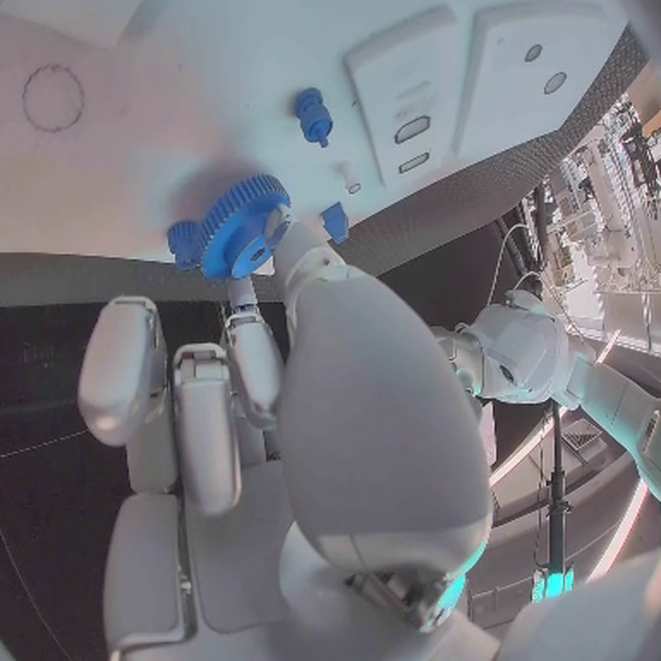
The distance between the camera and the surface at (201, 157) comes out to 8.8 centimetres.
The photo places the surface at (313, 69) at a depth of 7.2 centimetres.
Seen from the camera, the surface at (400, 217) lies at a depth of 28.6 centimetres.
